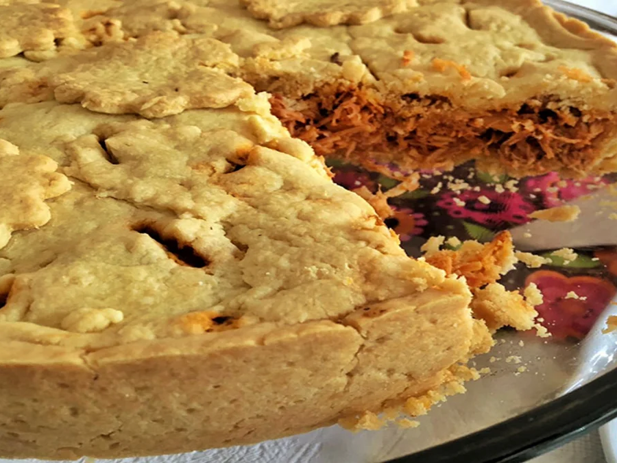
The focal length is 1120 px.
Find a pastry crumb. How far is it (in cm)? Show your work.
Position in the image: (477, 260)
Endpoints: (426, 261), (516, 257)
Apparent size = √((516 - 426)² + (261 - 257)²) = 90 px
True size ≈ 3.4 cm
Depth = focal length × true size / apparent size = 1120 × 3.4 / 90 = 42.3 cm
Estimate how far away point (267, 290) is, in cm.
35.0
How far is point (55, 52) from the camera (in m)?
0.48
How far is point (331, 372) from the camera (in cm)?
34.2
